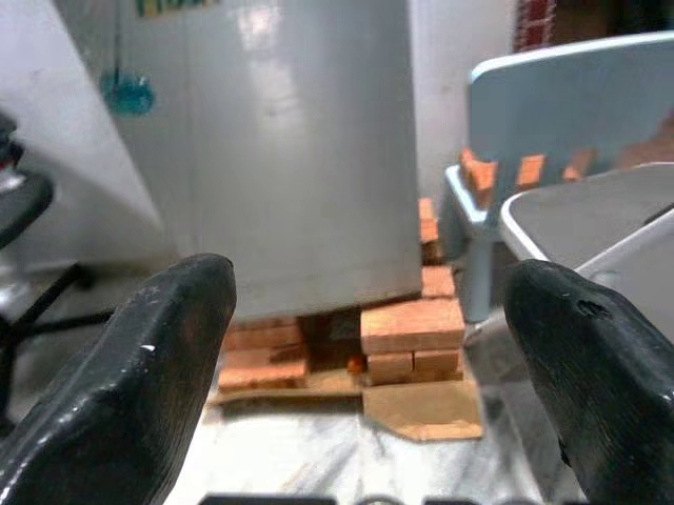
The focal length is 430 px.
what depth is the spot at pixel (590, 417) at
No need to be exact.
Approximately 70 mm

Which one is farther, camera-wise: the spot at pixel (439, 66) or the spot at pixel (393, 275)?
The spot at pixel (439, 66)

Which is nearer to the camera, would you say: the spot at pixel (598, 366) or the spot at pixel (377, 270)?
The spot at pixel (598, 366)

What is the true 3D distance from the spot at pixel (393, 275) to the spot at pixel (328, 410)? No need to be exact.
Approximately 332 mm

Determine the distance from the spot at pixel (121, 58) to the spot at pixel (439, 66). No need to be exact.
Approximately 685 mm

